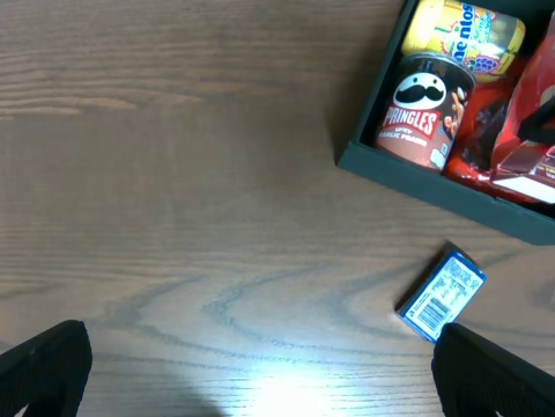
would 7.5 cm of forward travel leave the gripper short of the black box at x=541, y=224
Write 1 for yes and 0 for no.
1
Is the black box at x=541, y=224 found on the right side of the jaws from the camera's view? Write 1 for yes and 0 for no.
1
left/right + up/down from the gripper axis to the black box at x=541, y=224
right by 21.7 cm / down by 6.4 cm
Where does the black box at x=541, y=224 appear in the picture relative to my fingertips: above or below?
above
